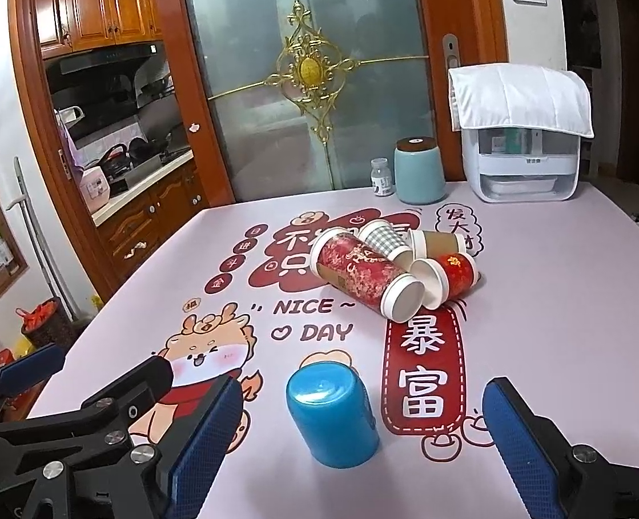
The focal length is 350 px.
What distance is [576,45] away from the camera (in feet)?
6.224

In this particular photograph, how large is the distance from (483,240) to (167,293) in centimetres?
62.4

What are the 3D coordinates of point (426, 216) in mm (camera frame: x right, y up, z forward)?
(222, 92, 706)

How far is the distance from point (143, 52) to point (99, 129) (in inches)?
23.64

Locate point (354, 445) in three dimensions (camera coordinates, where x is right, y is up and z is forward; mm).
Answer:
(29, -166, 284)

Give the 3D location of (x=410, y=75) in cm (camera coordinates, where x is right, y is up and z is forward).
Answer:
(21.4, 47.1, 77.8)

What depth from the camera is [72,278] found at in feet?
4.764

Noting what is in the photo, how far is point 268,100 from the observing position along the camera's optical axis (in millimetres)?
890

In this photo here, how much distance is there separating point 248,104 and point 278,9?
0.284 metres

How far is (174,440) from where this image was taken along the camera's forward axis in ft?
0.271

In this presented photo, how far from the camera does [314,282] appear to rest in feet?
1.918

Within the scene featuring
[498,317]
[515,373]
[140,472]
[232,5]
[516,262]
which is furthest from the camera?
[232,5]

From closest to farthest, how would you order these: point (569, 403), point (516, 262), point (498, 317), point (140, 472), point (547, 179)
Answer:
1. point (140, 472)
2. point (569, 403)
3. point (498, 317)
4. point (516, 262)
5. point (547, 179)

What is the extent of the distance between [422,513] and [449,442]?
0.263 ft

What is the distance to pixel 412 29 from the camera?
71.2cm

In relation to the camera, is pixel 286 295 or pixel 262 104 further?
pixel 262 104

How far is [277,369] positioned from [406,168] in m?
0.509

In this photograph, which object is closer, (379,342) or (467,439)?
(467,439)

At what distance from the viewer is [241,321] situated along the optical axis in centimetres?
54.2

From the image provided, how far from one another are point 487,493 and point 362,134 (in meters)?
0.858

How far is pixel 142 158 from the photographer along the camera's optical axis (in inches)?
82.29

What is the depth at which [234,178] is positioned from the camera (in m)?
1.042

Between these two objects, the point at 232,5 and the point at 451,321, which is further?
the point at 232,5
